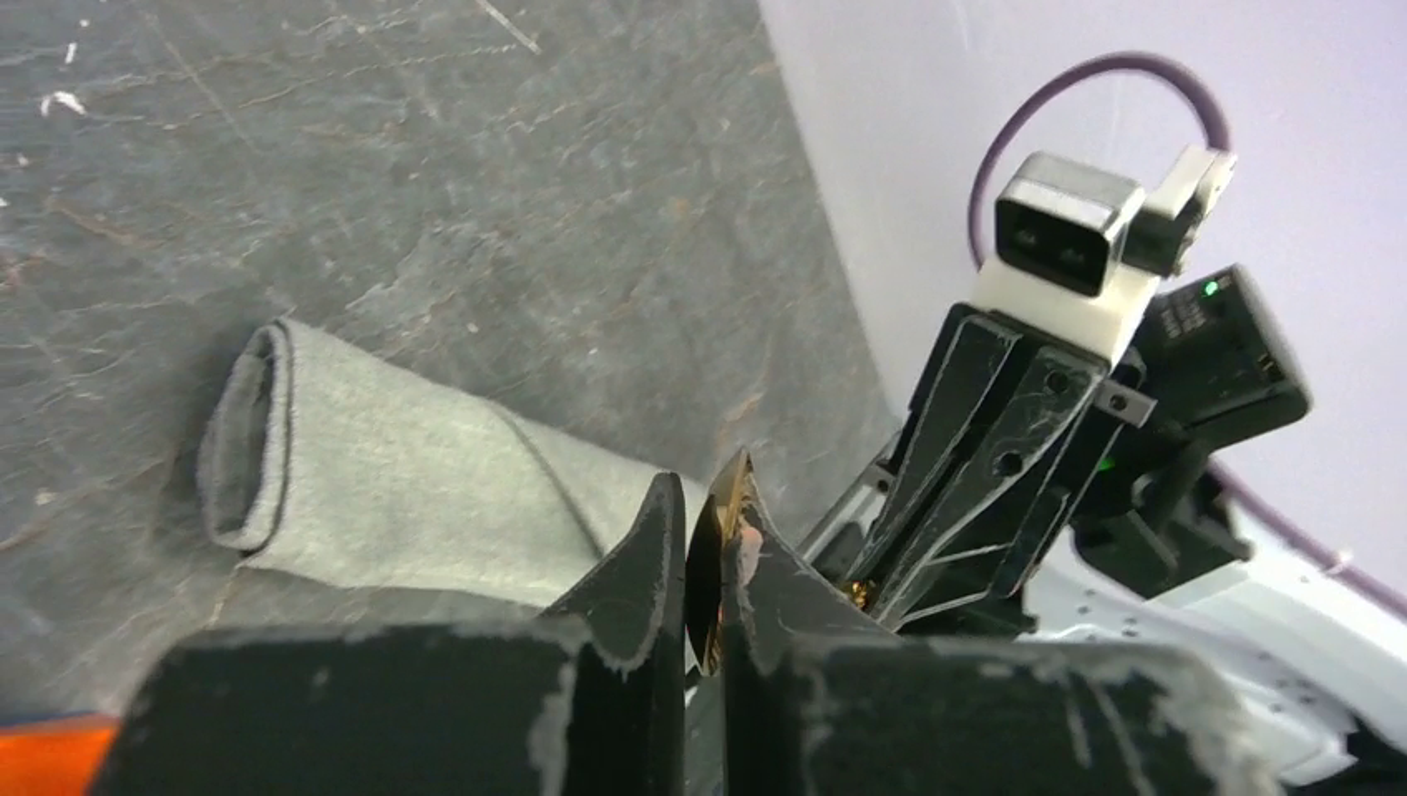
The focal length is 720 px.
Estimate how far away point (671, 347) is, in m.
0.466
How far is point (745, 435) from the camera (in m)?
0.518
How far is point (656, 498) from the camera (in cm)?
12.6
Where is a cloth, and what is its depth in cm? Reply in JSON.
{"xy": [379, 481], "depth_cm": 26.7}
